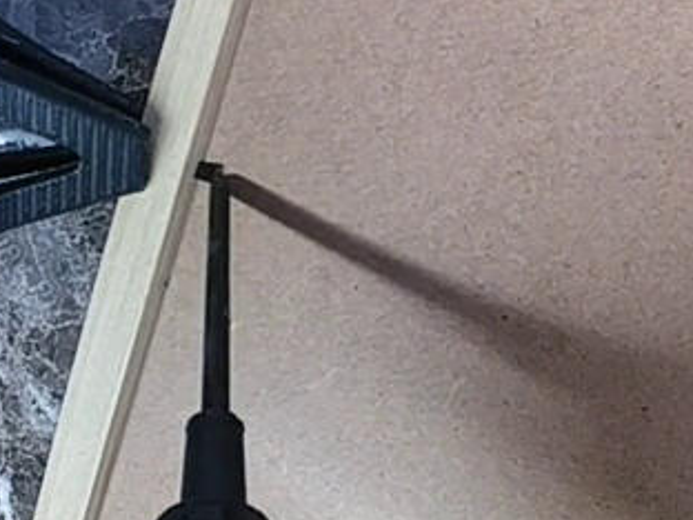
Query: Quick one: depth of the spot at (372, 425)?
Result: 157 mm
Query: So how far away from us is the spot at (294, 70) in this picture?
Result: 170 mm
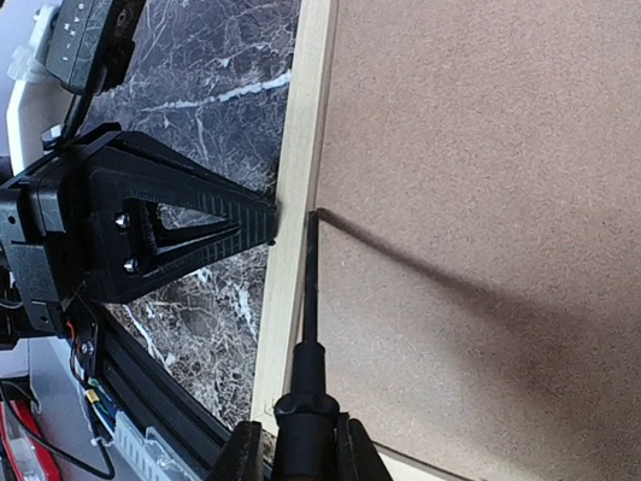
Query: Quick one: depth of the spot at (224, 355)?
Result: 234 mm
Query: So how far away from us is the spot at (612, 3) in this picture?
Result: 97 mm
